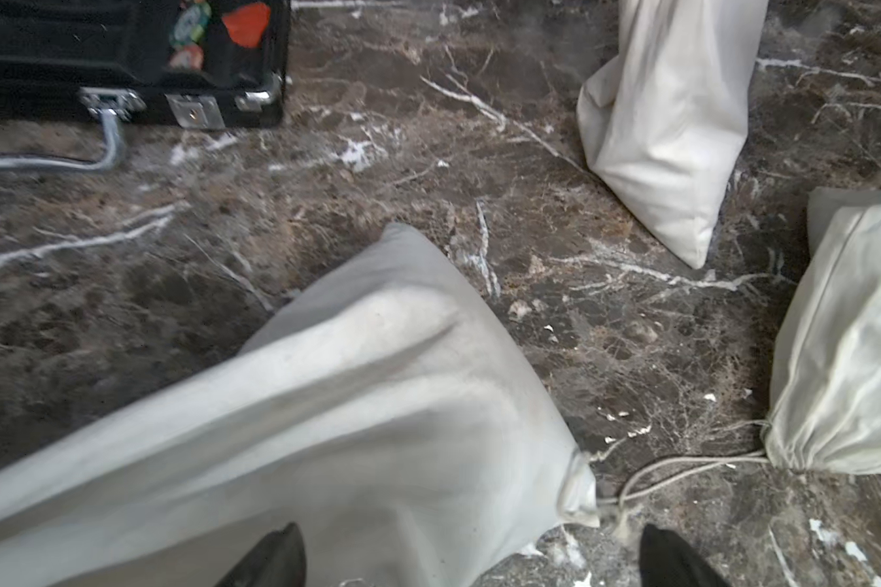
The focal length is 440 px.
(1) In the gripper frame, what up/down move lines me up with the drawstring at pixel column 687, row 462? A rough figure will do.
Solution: 12 cm down
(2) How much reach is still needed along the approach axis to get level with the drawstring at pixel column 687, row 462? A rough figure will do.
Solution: 14 cm
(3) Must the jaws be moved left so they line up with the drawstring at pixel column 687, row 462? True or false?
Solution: false
